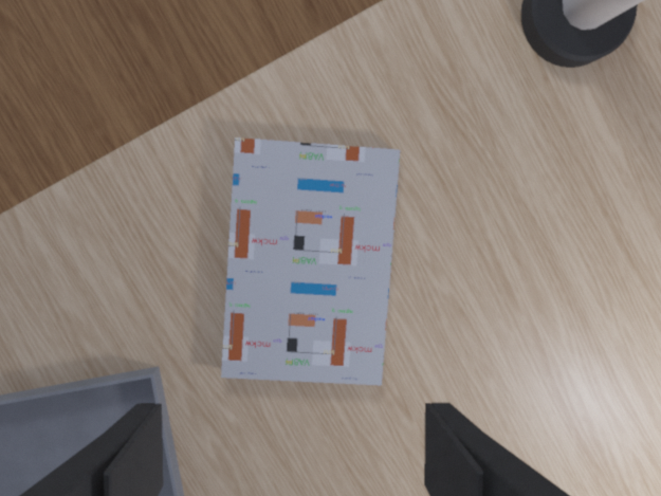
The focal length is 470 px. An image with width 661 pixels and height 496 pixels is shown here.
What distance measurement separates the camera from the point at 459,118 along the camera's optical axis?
41.8 centimetres

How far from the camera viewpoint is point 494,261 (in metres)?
0.430

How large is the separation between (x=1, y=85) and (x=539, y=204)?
1257mm

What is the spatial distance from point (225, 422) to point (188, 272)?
0.448 ft

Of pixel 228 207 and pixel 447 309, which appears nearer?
pixel 228 207

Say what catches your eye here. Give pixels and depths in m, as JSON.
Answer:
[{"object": "book", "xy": [309, 261], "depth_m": 0.394}]

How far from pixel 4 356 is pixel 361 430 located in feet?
1.035

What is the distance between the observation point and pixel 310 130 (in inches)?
15.83

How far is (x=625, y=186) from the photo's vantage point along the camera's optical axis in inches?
17.37

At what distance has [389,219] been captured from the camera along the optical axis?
401 millimetres

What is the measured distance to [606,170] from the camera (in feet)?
1.437

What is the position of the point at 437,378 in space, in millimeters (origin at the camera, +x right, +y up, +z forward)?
(95, -116, 431)

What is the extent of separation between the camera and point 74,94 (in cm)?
112.9

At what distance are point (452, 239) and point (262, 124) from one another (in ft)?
0.631

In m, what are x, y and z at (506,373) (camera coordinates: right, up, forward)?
(0.157, -0.113, 0.438)

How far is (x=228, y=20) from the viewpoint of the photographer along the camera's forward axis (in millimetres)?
1167
